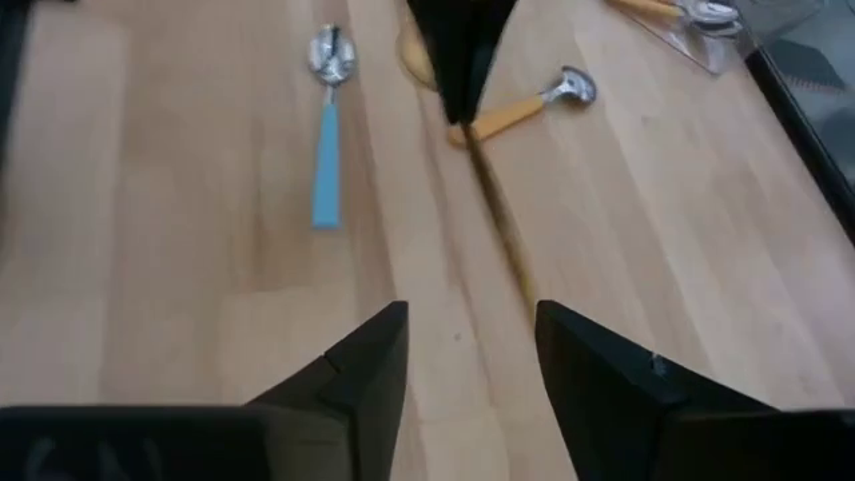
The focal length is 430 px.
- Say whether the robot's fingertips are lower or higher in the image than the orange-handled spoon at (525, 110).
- Lower.
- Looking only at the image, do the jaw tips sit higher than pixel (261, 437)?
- Yes.
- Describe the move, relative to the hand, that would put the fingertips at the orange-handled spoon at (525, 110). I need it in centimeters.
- 6.4 cm right, then 3.3 cm up, then 27.0 cm forward.
